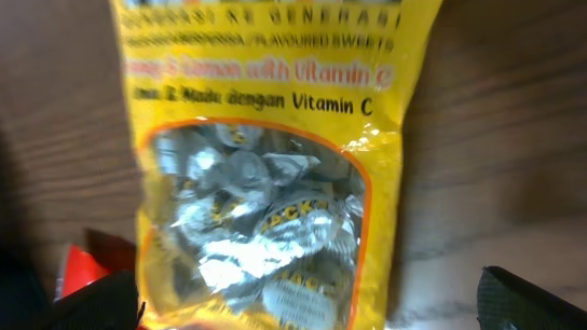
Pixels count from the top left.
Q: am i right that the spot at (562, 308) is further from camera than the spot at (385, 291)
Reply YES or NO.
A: NO
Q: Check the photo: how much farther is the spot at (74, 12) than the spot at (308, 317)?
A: 5.0 centimetres
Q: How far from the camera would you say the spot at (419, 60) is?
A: 9.5 centimetres
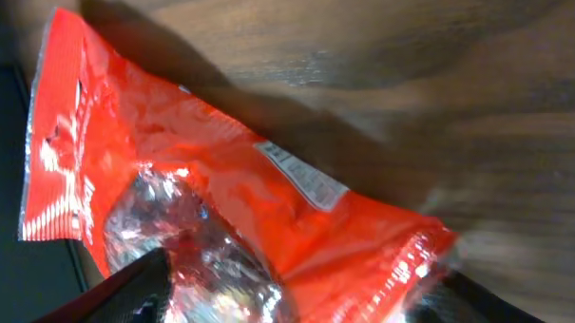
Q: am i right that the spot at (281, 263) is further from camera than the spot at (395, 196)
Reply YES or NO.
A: NO
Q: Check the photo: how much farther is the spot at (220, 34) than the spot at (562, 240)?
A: 2.6 centimetres
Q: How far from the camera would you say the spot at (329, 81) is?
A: 9.2 centimetres
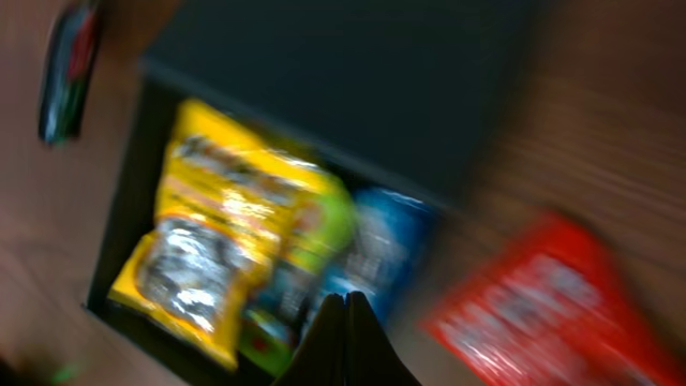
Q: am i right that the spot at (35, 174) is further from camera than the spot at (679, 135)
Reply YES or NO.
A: YES
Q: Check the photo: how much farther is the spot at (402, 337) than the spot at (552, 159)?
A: 4.6 centimetres
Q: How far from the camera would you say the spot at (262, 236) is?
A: 24.2 centimetres
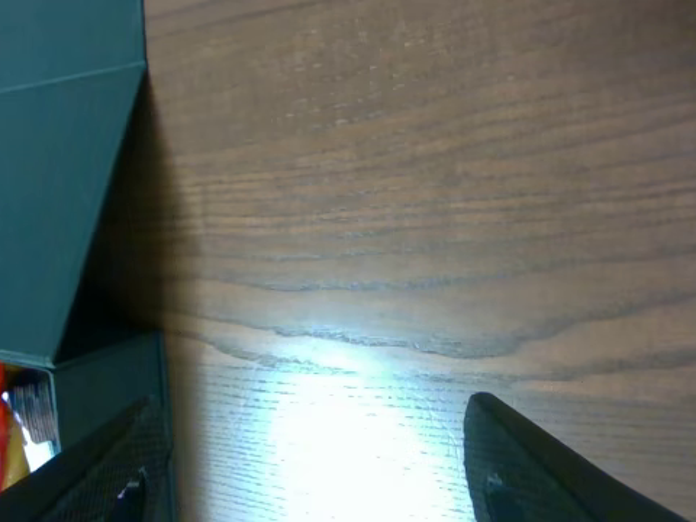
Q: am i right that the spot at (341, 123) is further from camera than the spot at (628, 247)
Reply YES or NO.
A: YES
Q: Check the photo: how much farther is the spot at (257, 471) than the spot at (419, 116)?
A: 5.8 centimetres
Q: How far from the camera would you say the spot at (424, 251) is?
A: 23.8 centimetres
